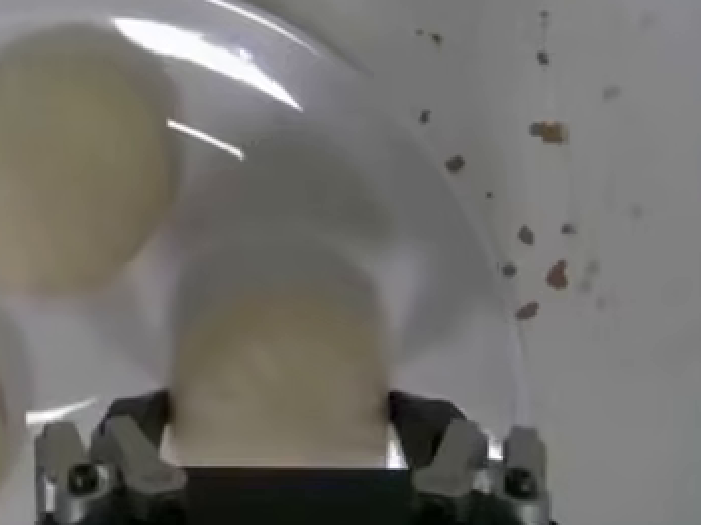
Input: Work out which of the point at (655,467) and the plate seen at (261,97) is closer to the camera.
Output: the plate seen at (261,97)
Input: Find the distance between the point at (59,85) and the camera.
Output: 20.1 centimeters
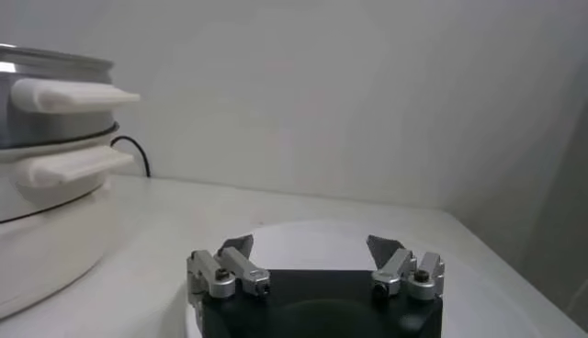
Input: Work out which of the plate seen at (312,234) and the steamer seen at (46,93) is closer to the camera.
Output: the steamer
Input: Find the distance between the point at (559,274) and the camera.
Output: 67.1 centimeters
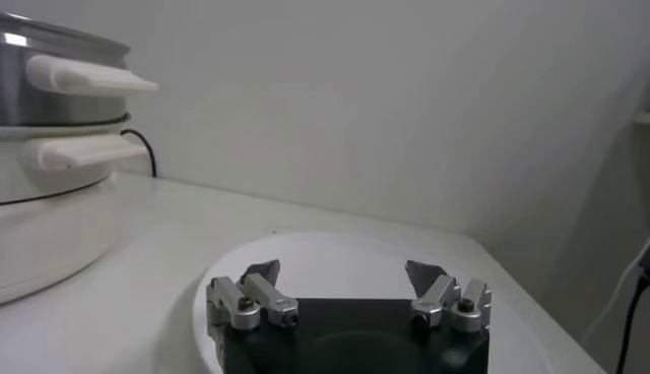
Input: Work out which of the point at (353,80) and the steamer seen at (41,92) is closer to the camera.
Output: the steamer seen at (41,92)
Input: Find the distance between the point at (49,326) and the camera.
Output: 25.9 centimeters
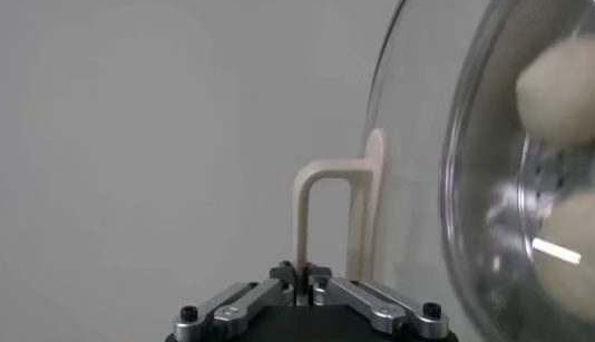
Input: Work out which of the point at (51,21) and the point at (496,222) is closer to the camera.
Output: the point at (496,222)
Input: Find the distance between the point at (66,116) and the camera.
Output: 53.9 centimeters
